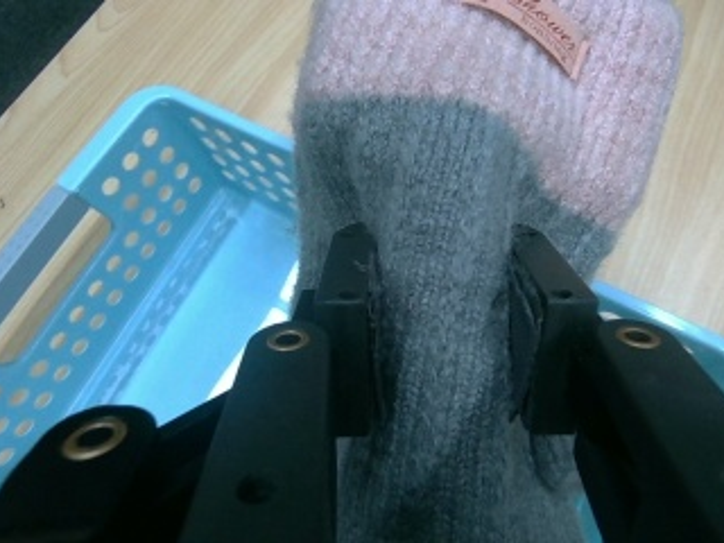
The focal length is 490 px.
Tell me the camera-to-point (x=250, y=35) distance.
35.1 cm
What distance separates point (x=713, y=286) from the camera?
26.4 cm
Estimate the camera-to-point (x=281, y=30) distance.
34.9 cm
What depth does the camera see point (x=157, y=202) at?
26.6 cm
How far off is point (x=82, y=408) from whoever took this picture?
27.3 cm
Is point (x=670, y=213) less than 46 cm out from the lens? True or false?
true
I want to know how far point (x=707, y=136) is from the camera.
29.3 cm
